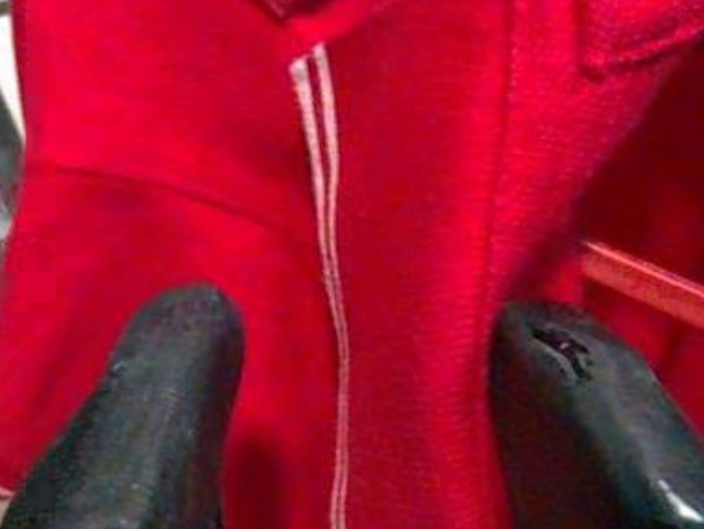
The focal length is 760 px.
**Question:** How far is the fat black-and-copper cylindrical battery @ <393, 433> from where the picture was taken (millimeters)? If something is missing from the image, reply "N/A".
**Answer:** N/A

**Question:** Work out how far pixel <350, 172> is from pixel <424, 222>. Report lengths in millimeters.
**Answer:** 17 mm.

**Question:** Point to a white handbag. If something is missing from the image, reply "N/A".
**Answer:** N/A

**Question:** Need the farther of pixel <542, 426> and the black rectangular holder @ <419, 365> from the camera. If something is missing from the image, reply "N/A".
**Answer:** N/A

